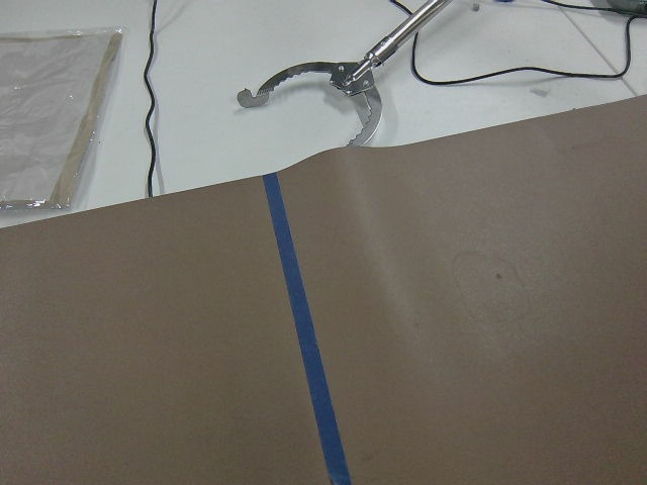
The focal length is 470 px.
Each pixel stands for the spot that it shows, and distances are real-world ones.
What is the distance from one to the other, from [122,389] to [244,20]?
0.506 meters

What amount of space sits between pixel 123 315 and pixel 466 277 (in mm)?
208

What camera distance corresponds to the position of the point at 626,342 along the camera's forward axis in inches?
10.29

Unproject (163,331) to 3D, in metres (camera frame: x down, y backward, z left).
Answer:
(0.051, -0.276, 0.094)

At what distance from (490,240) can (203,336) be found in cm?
18.6

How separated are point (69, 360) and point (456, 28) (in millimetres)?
552

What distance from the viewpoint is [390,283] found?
285mm

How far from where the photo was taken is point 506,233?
301 mm

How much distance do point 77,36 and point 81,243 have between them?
1.353 ft

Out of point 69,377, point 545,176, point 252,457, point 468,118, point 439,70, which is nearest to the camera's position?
point 252,457

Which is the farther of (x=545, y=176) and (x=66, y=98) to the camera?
(x=66, y=98)

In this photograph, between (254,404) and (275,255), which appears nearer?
(254,404)

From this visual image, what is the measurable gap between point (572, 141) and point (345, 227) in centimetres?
18.0

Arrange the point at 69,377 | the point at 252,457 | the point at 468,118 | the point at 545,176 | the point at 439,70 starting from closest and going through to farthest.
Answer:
1. the point at 252,457
2. the point at 69,377
3. the point at 545,176
4. the point at 468,118
5. the point at 439,70

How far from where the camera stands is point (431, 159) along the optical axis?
0.336 meters

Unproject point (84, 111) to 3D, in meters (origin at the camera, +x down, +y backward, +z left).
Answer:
(-0.147, -0.518, 0.264)

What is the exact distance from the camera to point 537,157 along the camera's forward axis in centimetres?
33.3

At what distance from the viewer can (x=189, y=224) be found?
1.033 feet

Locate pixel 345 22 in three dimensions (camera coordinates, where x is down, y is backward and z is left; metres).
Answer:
(-0.282, -0.596, -0.027)

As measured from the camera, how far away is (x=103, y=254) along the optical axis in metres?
0.306

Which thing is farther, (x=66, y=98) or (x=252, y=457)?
(x=66, y=98)

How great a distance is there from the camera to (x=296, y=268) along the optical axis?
0.293 m

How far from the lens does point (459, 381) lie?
0.832 ft
